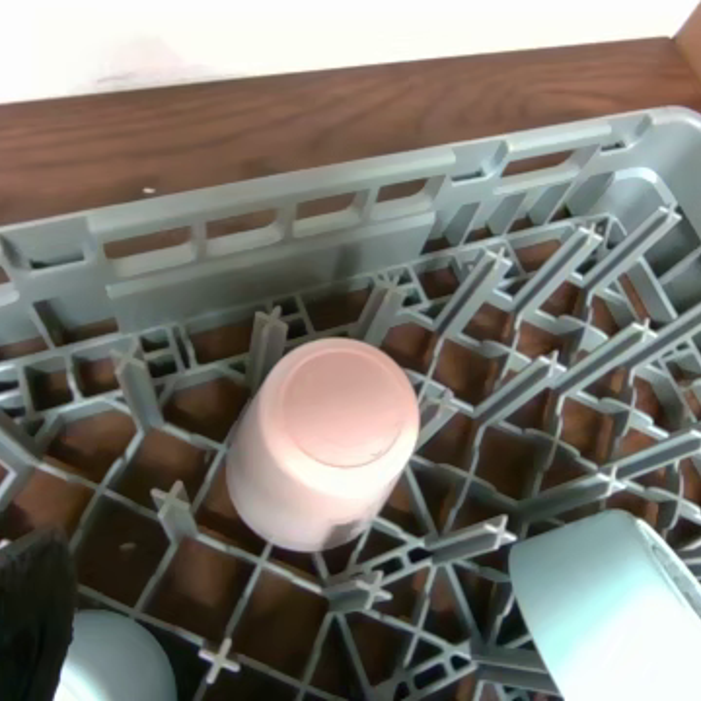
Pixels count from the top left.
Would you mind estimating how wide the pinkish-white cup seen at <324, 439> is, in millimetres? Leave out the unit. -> 56
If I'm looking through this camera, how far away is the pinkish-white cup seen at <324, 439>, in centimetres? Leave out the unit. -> 21.4
